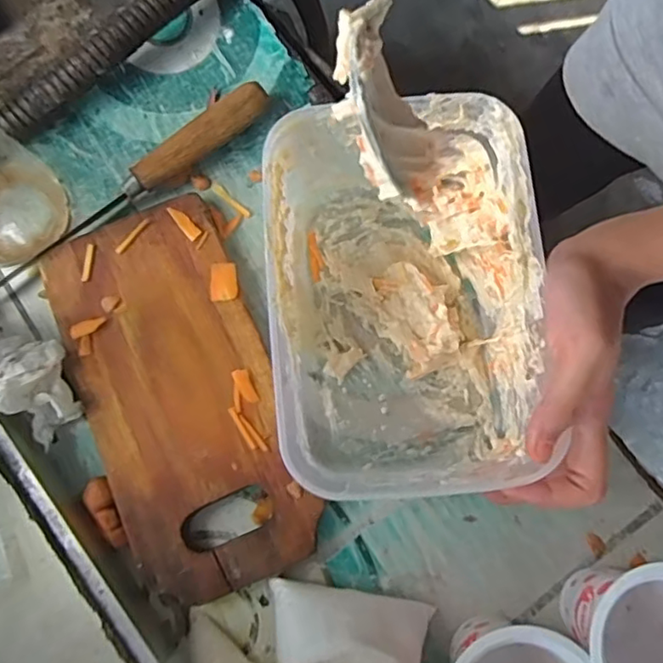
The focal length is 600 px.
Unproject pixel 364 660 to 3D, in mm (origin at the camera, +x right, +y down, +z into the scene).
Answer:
(16, 157, 284)

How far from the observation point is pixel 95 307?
36.5cm

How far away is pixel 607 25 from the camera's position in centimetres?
48.1

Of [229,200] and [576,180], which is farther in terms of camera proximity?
[576,180]

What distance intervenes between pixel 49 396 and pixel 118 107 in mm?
203

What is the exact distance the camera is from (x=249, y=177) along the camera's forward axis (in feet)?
1.290

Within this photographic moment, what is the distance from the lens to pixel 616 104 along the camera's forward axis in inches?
19.40

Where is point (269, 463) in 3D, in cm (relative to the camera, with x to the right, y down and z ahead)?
(-3.5, 7.5, 34.0)

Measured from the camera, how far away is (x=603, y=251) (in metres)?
0.277

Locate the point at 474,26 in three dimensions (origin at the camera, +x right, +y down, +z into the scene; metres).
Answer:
(0.301, -0.641, 1.252)

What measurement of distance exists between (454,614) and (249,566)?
118 mm

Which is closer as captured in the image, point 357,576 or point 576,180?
point 357,576

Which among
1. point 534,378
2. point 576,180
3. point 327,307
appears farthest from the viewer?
point 576,180

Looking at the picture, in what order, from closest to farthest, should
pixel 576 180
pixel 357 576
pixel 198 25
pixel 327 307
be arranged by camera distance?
pixel 357 576 < pixel 327 307 < pixel 198 25 < pixel 576 180

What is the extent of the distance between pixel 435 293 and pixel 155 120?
0.225 m

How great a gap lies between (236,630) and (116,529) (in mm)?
89

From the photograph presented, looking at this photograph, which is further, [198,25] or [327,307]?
[198,25]

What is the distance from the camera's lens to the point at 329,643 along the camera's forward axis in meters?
0.292

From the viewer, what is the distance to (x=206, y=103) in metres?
0.408

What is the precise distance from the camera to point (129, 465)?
0.345 meters

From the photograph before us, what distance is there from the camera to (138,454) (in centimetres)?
34.6

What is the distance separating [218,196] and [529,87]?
1077mm

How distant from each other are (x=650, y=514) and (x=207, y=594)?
0.254 m
